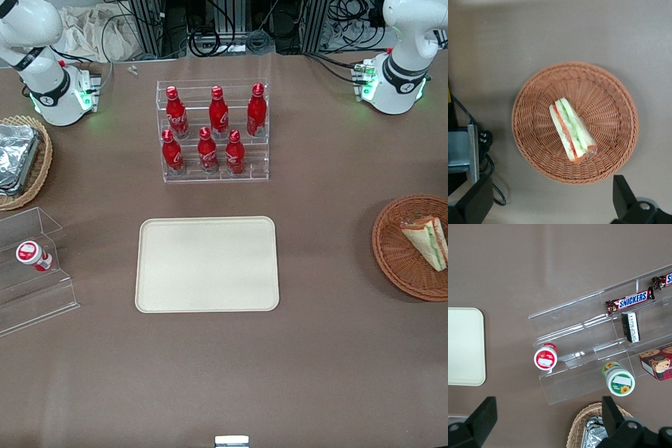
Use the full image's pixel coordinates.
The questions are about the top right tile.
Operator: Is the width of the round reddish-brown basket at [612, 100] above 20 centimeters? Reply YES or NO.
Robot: YES
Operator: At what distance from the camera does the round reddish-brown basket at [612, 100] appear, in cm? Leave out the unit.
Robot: 49.1
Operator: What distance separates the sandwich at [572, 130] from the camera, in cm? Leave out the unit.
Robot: 43.4
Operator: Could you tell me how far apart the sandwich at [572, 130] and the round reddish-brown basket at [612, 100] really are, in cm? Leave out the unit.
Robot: 12.7
